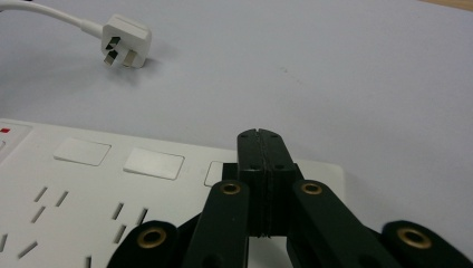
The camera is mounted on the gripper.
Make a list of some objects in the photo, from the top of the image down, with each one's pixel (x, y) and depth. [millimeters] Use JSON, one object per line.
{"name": "white power plug", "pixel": [127, 41], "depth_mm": 198}
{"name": "white power strip", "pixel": [69, 197], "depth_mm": 116}

